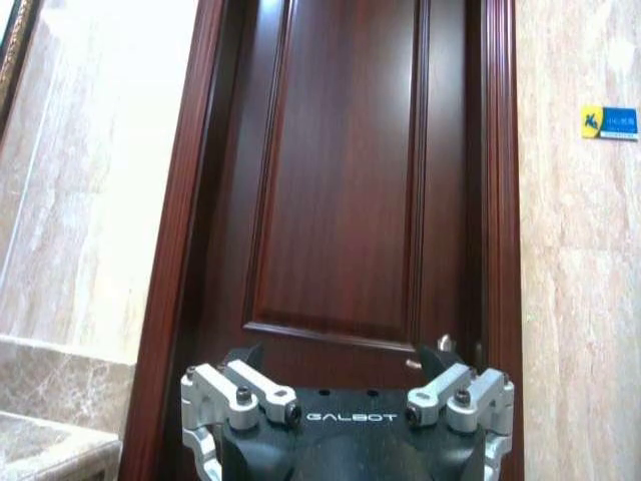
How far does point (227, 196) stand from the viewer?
87.9cm

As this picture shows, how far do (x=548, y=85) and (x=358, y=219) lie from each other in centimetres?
51.8

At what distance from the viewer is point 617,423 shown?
631 mm

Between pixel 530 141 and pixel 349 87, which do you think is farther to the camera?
pixel 349 87

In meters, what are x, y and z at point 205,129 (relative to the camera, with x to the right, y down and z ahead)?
(-0.303, -0.211, 0.817)

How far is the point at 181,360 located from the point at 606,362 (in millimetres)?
901

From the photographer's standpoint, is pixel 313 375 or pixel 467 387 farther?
pixel 313 375

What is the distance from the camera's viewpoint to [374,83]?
0.926 m

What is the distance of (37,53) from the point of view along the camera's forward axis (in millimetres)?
908

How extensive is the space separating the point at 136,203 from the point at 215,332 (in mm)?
308

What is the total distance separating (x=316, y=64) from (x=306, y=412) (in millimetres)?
929

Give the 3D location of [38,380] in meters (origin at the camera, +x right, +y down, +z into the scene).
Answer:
(-0.629, 0.228, 0.702)

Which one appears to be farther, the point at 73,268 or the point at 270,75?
the point at 270,75

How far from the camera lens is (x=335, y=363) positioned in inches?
30.77

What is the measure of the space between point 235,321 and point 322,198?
32.3 cm

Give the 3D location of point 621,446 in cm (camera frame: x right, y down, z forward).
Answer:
(56.7, 29.6, 62.3)

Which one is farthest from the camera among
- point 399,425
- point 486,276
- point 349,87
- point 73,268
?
point 349,87

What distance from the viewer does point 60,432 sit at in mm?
646

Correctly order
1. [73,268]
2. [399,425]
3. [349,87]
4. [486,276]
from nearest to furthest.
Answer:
[399,425], [486,276], [73,268], [349,87]

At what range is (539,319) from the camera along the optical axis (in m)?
0.681

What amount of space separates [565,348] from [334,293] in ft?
1.644

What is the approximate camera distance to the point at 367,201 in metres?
0.860

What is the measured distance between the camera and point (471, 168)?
2.714 feet
